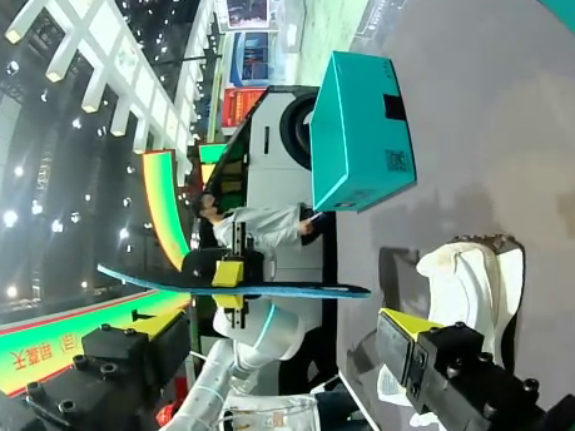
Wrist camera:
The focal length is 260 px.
Q1. Given the shoe seen at 470,288 and the spot at 123,59, return the one farther from the camera.
A1. The spot at 123,59

Q2. What's the camera depth reading for the spot at 120,207? In cm, please.
A2. 612 centimeters

Q3. Which of these is closer to the viewer: the spot at 133,84 or the spot at 154,119?
A3. The spot at 133,84

